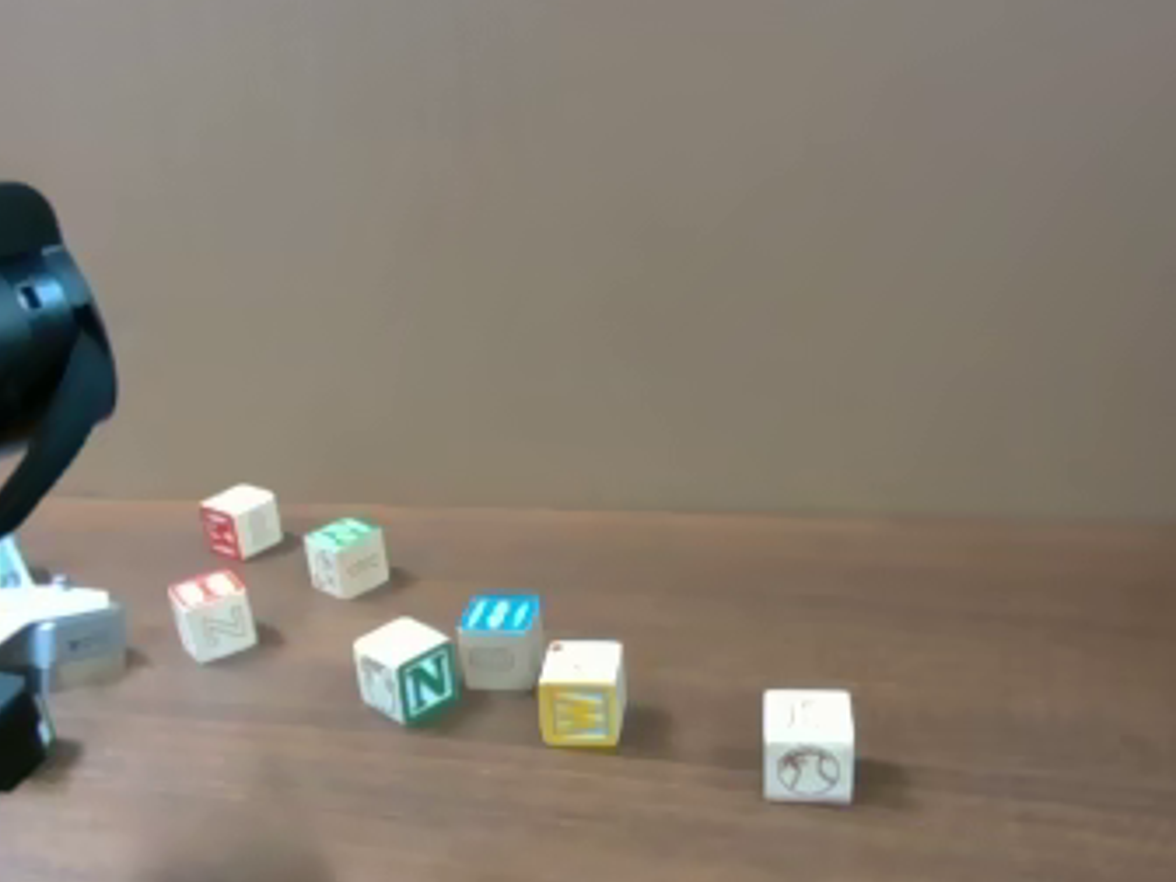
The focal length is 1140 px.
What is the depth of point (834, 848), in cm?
37.9
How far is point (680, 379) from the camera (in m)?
0.618
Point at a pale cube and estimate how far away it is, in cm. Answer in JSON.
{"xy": [806, 715], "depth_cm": 39.7}
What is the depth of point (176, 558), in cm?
64.5
